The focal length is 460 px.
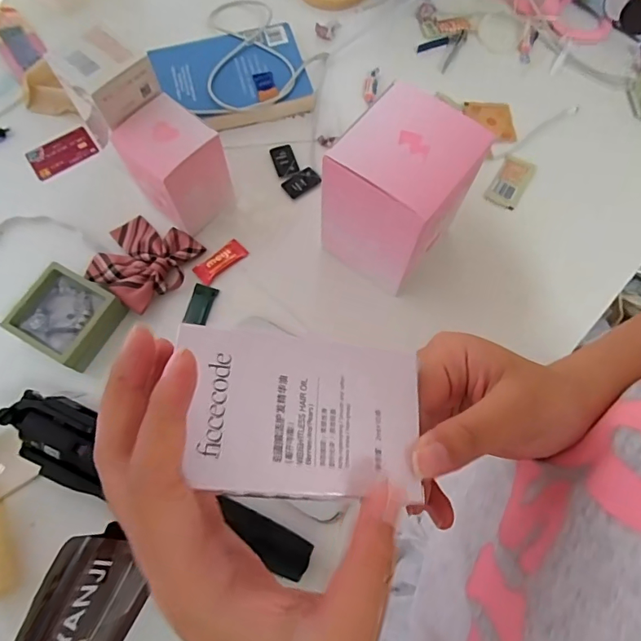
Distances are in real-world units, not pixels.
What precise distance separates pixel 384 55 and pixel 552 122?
0.854ft

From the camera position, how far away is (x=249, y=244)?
0.58 m

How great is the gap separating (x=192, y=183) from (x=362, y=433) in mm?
410

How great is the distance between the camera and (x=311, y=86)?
2.089ft

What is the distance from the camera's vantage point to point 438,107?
440 mm

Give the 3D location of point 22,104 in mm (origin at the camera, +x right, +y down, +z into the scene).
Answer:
(-417, -302, 645)

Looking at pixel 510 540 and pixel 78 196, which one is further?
pixel 78 196

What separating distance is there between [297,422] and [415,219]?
0.905ft

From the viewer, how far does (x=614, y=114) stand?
64.4 centimetres

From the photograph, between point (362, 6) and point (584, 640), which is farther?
point (362, 6)

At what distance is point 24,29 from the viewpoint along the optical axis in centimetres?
69.1

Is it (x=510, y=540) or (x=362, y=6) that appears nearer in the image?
(x=510, y=540)

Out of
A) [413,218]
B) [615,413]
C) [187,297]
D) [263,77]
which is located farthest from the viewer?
[263,77]

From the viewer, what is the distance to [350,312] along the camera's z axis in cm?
55.4

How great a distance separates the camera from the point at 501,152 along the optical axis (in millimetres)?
632

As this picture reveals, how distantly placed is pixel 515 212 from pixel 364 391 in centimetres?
50.8

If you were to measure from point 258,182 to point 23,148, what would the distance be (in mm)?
329

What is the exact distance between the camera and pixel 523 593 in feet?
0.65

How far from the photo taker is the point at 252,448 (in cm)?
17.0

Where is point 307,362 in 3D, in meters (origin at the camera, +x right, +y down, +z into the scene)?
(-0.005, 0.017, 0.185)

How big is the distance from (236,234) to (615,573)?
504 millimetres

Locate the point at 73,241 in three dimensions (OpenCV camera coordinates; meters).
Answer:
(-0.308, -0.098, 0.575)

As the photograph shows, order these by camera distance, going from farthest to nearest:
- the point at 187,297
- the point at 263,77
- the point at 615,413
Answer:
1. the point at 263,77
2. the point at 187,297
3. the point at 615,413
